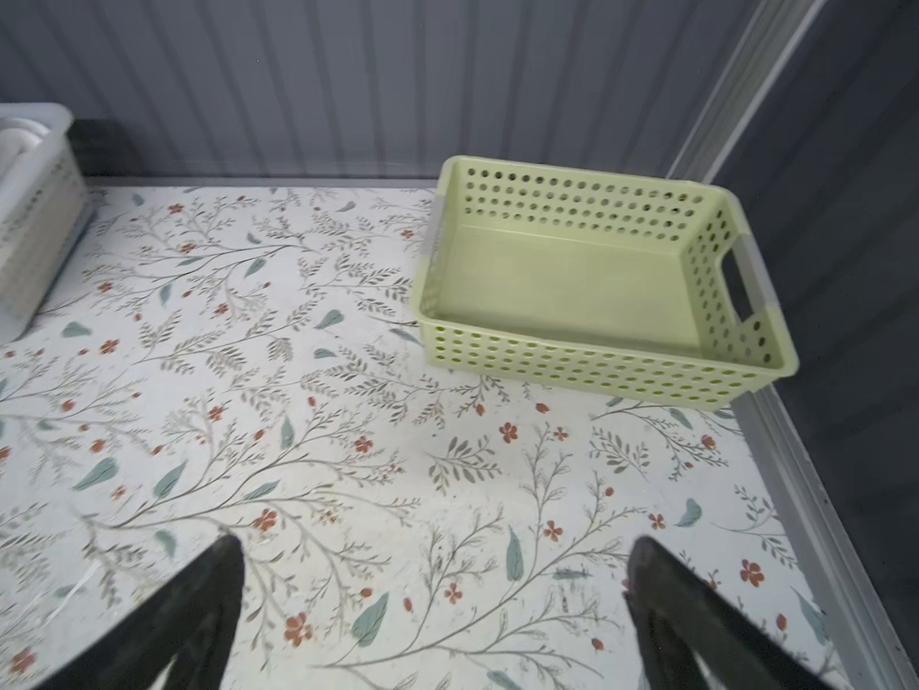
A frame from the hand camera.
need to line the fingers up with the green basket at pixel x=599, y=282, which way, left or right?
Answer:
That's right.
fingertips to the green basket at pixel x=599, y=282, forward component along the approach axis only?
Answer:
34.6 cm forward.
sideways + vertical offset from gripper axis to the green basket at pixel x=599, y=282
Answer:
It's 18.3 cm right and 5.5 cm down in the gripper's frame.
